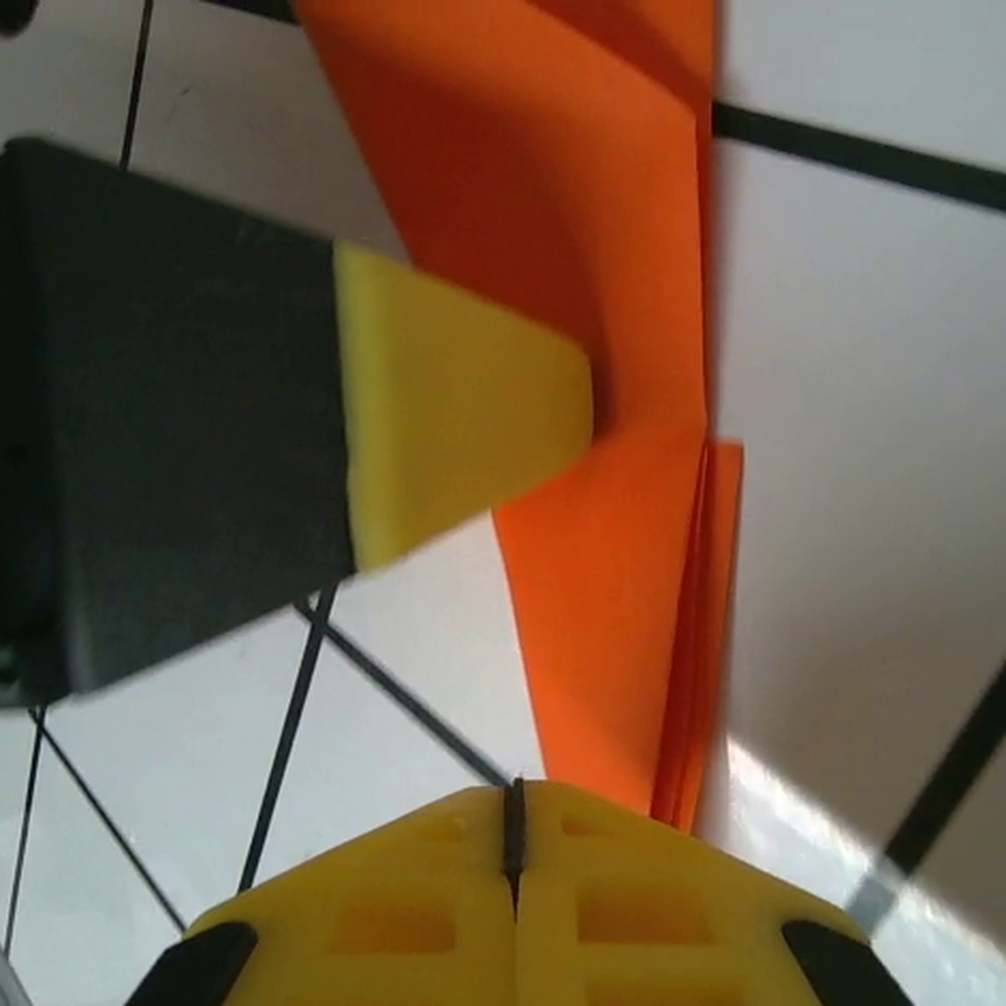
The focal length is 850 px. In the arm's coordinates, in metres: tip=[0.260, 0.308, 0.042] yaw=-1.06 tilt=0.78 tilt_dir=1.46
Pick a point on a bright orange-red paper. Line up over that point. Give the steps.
Bright orange-red paper: pixel (532, 133)
Where the gripper would land: (650, 762)
Gap right in the picture ≈ -0.015 m
Gap up in the picture ≈ 0.088 m
Picture right, in the arm's axes = (cos(yaw), sin(yaw)) = (cos(-1.06), sin(-1.06)) = (0.489, -0.872)
Picture up, in the arm's axes = (-sin(yaw), cos(yaw)) = (0.872, 0.489)
Move = gap right × picture right + gap up × picture up = -0.015 × (0.489, -0.872) + 0.088 × (0.872, 0.489) = (0.069, 0.056) m
Goal = tip + move = (0.260, 0.308) + (0.069, 0.056) = (0.329, 0.364) m
Length of the move = √(0.069² + 0.056²) = 0.089 m
Lined up to begin with (within 0.02 m)? 0.089 ≥ 0.02, so no
